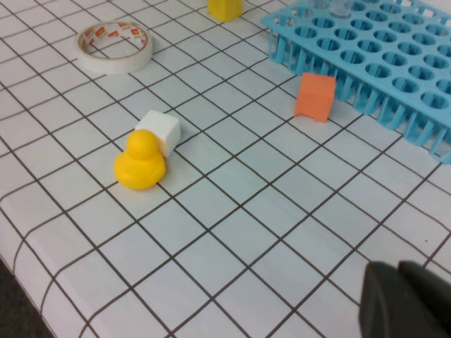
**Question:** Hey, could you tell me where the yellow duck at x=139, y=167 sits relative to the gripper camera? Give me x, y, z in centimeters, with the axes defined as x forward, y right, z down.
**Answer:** (38.4, -7.2, -0.6)

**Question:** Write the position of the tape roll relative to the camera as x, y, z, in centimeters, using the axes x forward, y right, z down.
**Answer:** (52.0, -10.8, -13.4)

